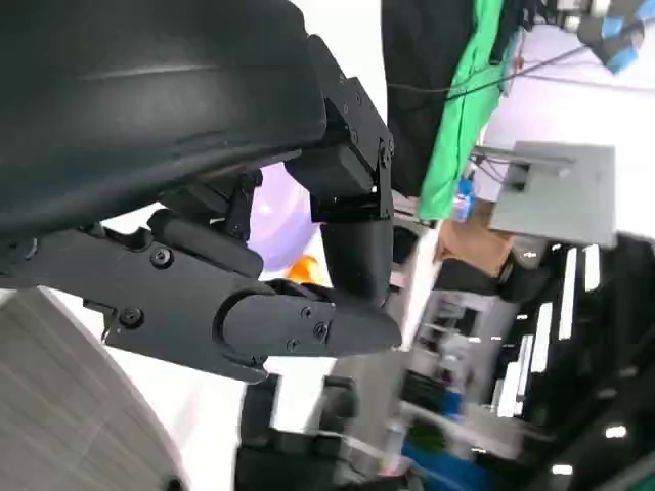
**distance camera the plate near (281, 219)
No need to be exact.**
430mm.

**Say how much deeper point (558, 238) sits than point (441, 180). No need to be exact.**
268mm.

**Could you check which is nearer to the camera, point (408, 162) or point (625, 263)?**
Point (408, 162).

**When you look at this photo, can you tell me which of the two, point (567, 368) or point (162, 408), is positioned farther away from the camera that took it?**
Point (567, 368).

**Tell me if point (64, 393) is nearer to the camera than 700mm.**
Nope.

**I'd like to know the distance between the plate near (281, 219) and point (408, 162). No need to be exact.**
581mm.

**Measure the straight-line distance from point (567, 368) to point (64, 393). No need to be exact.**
4635mm.

